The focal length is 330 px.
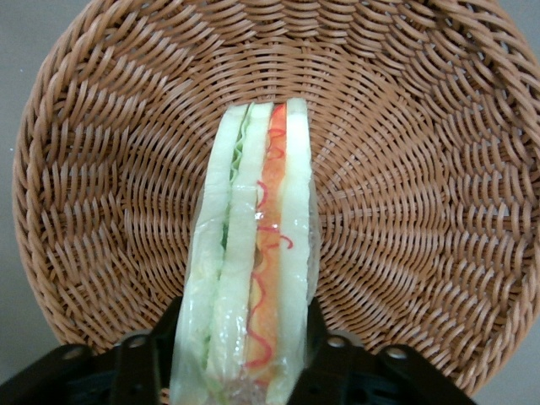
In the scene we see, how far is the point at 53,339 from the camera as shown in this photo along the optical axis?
0.840 feet

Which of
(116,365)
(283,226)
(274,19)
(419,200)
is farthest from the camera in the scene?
(419,200)

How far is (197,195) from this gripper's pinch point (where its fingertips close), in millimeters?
86

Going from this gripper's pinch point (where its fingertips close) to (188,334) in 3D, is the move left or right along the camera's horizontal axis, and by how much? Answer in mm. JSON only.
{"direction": "left", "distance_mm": 19}

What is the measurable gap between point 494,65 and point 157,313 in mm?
249

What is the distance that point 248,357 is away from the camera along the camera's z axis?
115 mm

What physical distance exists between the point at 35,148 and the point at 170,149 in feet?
0.232

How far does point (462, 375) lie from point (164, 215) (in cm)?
20.4

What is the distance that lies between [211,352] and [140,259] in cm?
13.2

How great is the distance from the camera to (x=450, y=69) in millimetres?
170

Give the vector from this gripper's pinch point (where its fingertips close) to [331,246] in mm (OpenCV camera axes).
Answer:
(51, -26, 55)

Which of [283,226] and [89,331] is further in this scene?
[89,331]

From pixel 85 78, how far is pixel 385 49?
162mm

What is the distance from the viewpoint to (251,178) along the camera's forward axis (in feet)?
0.495

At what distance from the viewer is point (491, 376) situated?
183mm

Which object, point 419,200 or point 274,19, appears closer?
point 274,19

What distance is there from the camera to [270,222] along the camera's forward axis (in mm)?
139

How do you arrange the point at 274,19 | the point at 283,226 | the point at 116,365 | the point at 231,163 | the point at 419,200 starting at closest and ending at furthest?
the point at 116,365 < the point at 283,226 < the point at 231,163 < the point at 274,19 < the point at 419,200

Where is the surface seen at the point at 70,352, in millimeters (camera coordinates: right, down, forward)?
(-66, 47, 106)

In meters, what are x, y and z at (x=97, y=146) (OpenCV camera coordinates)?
(-0.104, -0.036, 0.193)

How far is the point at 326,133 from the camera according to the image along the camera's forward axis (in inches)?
7.96

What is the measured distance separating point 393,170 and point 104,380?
0.180 meters

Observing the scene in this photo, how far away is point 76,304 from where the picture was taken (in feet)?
0.650

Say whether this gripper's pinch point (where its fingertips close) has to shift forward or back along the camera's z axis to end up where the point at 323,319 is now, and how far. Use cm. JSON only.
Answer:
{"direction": "back", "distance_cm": 3.0}

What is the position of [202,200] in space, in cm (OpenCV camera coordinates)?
(-3.3, -0.3, 15.2)

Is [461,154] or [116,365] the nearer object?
[116,365]

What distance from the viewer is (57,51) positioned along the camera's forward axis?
159 mm
